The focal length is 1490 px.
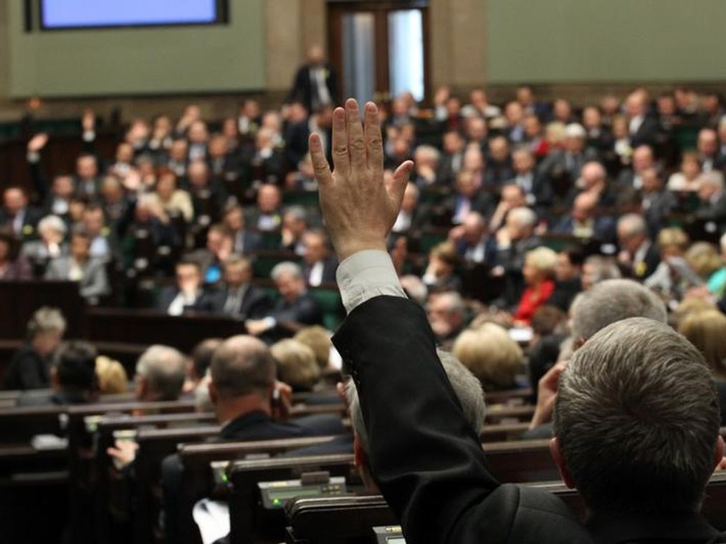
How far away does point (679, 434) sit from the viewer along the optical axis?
5.69ft

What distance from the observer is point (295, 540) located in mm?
2848

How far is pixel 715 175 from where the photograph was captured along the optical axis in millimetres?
12560

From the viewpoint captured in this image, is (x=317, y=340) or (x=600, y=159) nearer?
(x=317, y=340)

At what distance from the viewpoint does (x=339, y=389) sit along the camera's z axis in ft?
11.1

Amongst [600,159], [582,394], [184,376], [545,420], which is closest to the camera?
[582,394]

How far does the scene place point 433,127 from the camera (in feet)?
59.7

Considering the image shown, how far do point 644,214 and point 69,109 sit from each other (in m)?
10.5

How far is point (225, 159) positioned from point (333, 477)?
14.0 metres

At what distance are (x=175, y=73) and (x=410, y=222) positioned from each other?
23.4 ft

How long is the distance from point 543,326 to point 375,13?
14.8 m

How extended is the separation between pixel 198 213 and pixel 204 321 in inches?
190

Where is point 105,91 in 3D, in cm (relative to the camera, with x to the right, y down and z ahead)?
(-361, -254, 2086)

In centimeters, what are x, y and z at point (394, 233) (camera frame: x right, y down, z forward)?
(29, -36, 1387)

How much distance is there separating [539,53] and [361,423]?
18283 mm

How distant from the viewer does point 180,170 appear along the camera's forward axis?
56.9ft

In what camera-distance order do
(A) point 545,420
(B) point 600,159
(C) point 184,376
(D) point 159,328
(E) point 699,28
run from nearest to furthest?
1. (A) point 545,420
2. (C) point 184,376
3. (D) point 159,328
4. (B) point 600,159
5. (E) point 699,28

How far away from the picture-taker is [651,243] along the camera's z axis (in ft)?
39.3

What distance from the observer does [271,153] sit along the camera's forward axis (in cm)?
1750

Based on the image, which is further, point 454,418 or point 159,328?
point 159,328

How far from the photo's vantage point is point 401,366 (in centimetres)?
180

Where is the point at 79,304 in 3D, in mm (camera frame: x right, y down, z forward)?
(-2450, 281, 12829)
